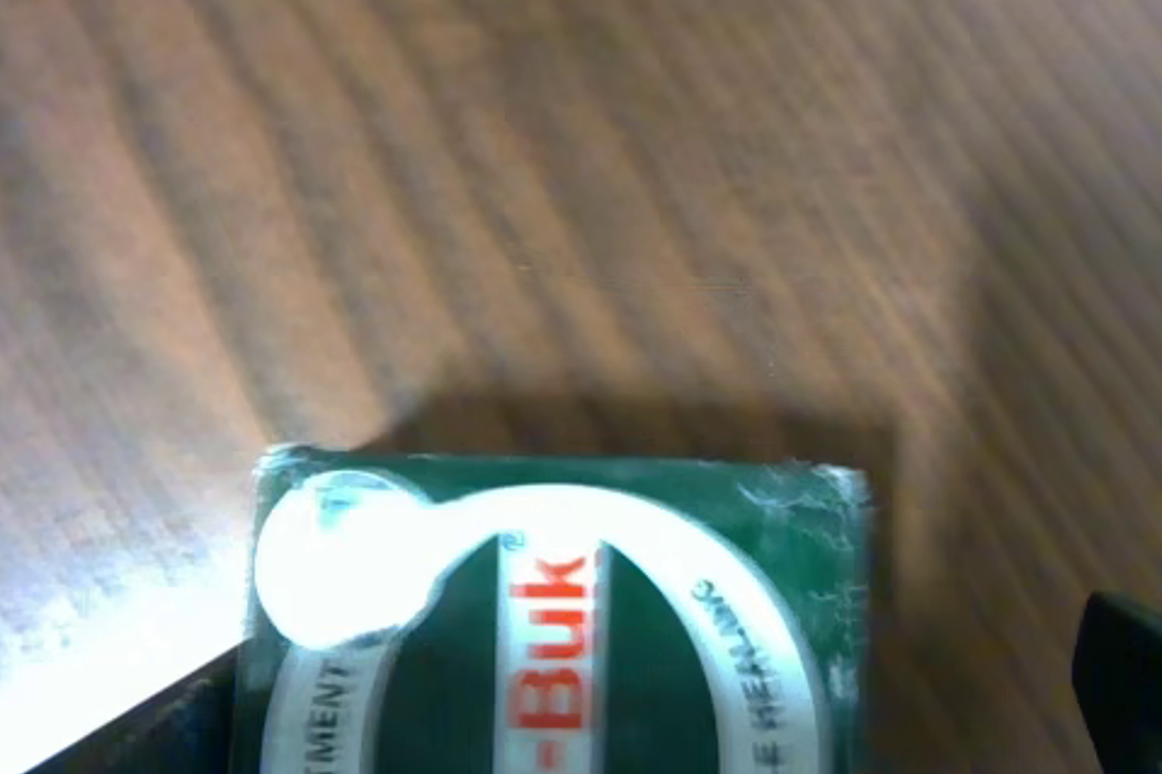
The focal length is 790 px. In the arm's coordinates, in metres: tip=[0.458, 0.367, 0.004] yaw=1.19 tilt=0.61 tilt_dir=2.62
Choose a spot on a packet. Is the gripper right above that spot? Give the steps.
Packet: at (554, 646)
Where the gripper would land: (651, 688)
Error right in the picture: about -0.011 m
Error up in the picture: about 0.006 m
Picture right, in the arm's axes = (cos(yaw), sin(yaw)) = (cos(1.19), sin(1.19)) = (0.372, 0.928)
Picture up, in the arm's axes = (-sin(yaw), cos(yaw)) = (-0.928, 0.372)
Move = error right * picture right + error up * picture up = -0.011 * (0.372, 0.928) + 0.006 * (-0.928, 0.372) = (-0.010, -0.008) m
New position = tip + move = (0.458, 0.367) + (-0.010, -0.008) = (0.448, 0.359) m
Length of the move = sqrt((-0.010)^2 + (-0.008)^2) = 0.013 m
Lined up (within 0.02 m)? 0.013 < 0.02, so yes
